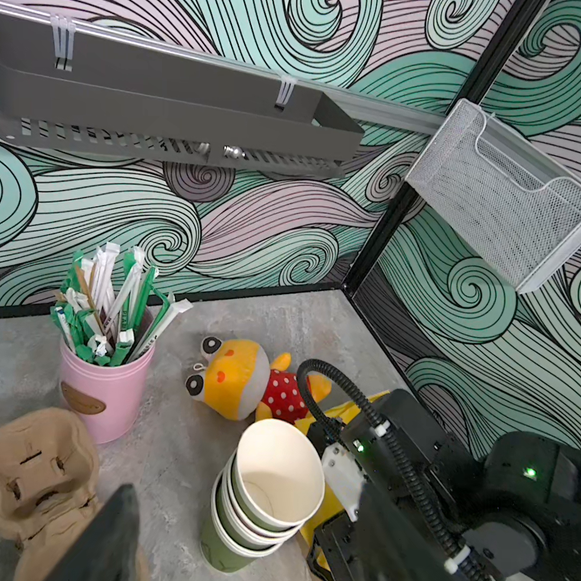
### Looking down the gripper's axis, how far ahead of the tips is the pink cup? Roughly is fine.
roughly 281 mm

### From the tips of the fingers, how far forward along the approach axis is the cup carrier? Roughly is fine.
roughly 237 mm

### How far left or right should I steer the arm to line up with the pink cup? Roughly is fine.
left 153 mm

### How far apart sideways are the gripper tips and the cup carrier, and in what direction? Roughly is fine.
left 229 mm

